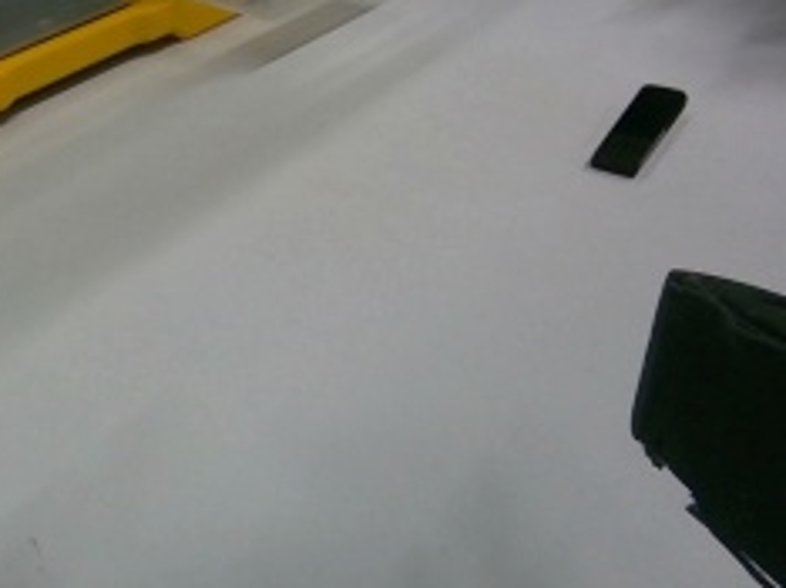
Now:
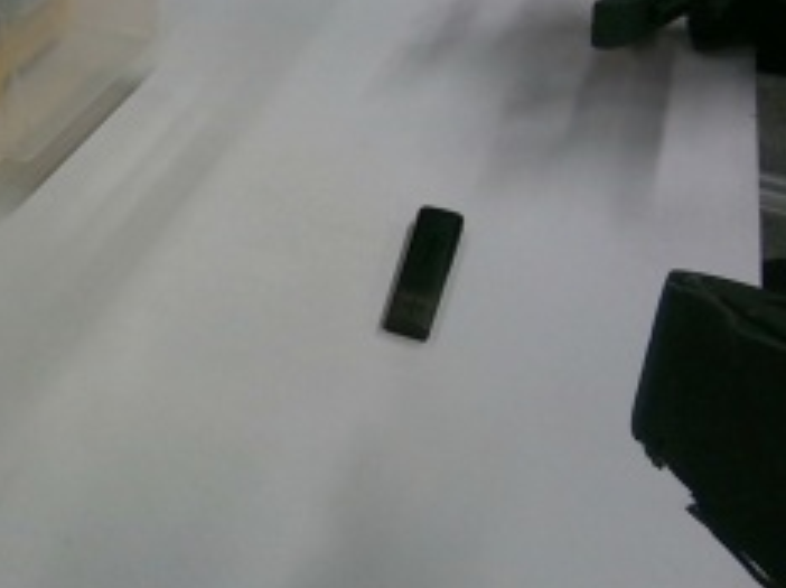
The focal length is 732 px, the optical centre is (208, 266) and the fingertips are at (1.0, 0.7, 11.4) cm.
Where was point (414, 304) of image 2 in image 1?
[626, 143]
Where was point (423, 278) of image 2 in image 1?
[637, 126]
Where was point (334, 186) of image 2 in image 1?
[553, 77]
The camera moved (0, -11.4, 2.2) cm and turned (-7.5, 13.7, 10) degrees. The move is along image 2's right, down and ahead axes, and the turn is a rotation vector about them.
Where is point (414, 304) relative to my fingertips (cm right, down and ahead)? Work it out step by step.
Same point in image 1: (626, 143)
Lens distortion: small
With the camera's turn undone = (626, 143) rotated by (7.5, -13.7, -10) degrees = (396, 6)
Shift in y = 6 - 304 = -298 px
Pixels from centre = 6 - 266 = -260 px
Depth = (focal length * move down - pixels from centre * move ahead) / shift = (732 * (-11.4) - (-260) * 2.2) / (-298) = (-8344.8 - (-572)) / (-298) = -7772.8 / (-298) = 26.1 cm
Right of the camera = (x - centre x) * depth / focal length = (414 - 208) * 26.1 / 732 = 7.3 cm
Down from the camera = (y - centre y) * depth / focal length = (304 - 266) * 26.1 / 732 = 1.4 cm
From the fingertips = (right, down, depth) - fingertips = (7.3, 1.4, 26.1) - (1.0, 0.7, 11.4) = (6.3, 0.7, 14.7) cm
Between the fingers? no
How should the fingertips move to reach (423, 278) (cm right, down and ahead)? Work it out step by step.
Same point in image 1: (637, 126)
Lens distortion: small
With the camera's turn undone = (637, 126) rotated by (7.5, -13.7, -10) degrees = (403, -12)
Shift in y = -12 - 278 = -290 px
Pixels from centre = -12 - 266 = -278 px
Depth = (focal length * move down - pixels from centre * move ahead) / shift = (732 * (-11.4) - (-278) * 2.2) / (-290) = (-8344.8 - (-611.6)) / (-290) = -7733.2 / (-290) = 26.7 cm
Right of the camera = (x - centre x) * depth / focal length = (423 - 208) * 26.7 / 732 = 7.8 cm
Down from the camera = (y - centre y) * depth / focal length = (278 - 266) * 26.7 / 732 = 0.4 cm
From the fingertips = (right, down, depth) - fingertips = (7.8, 0.4, 26.7) - (1.0, 0.7, 11.4) = (6.8, -0.3, 15.3) cm
Between the fingers? no
